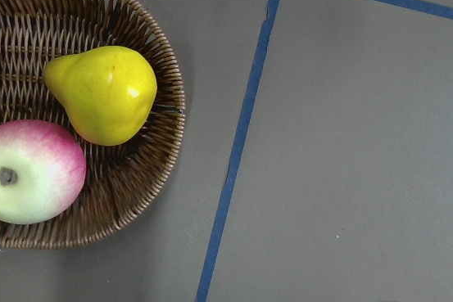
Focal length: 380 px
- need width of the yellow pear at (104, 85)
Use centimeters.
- about 7.1 cm
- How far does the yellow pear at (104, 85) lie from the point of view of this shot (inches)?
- about 10.5 in
